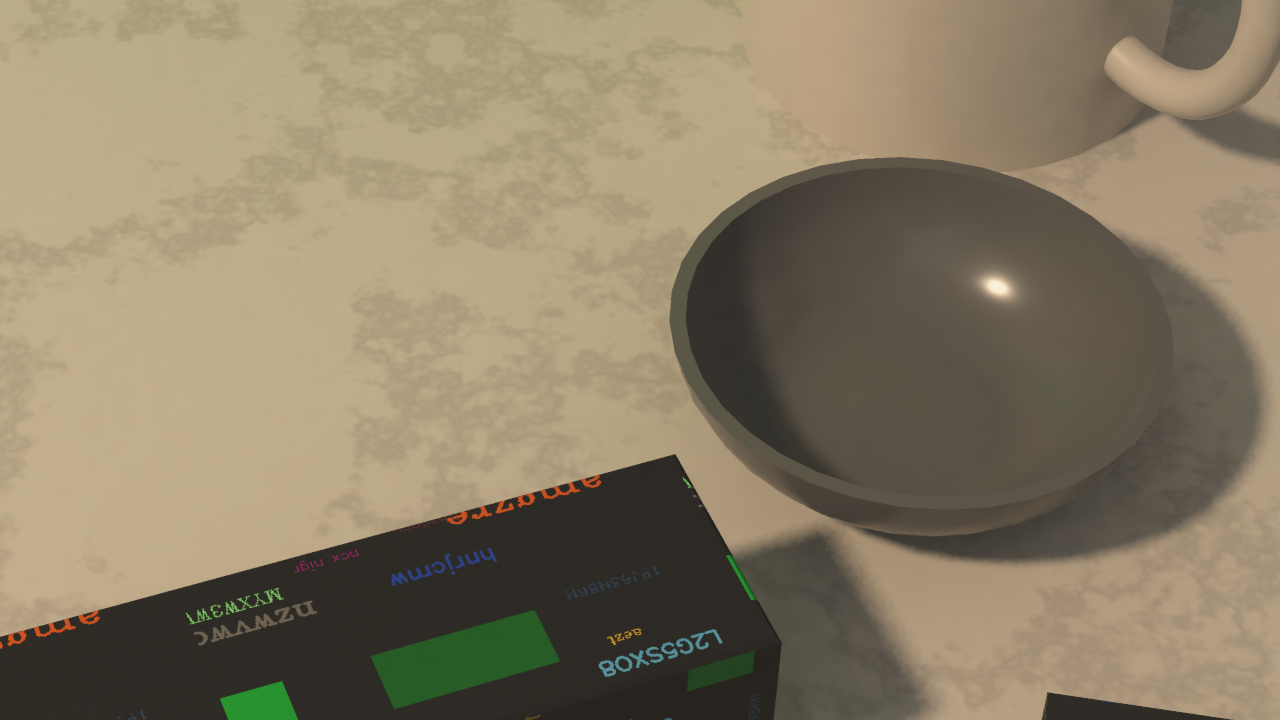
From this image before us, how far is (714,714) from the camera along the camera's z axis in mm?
518

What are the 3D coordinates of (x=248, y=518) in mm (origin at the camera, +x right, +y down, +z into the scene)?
(-72, 29, 578)

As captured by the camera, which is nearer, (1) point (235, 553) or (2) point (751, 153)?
(1) point (235, 553)

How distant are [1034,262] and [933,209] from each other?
0.073ft

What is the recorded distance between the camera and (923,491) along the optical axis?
1.916 ft

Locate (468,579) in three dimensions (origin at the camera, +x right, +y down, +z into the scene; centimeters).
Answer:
(-2.8, 3.6, 51.8)

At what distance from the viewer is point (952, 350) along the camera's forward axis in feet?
2.003

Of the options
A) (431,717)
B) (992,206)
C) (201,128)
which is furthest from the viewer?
(201,128)

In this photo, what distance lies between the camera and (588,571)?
20.46 inches

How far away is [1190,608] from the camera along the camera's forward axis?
22.49 inches

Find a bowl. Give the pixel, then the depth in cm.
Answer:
(920, 344), 61.1 cm

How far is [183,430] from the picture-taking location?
59.3 centimetres

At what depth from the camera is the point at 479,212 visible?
640 millimetres

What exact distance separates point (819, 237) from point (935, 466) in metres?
0.055

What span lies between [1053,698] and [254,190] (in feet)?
0.674

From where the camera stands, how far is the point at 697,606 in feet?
1.691

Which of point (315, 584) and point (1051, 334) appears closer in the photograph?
point (315, 584)
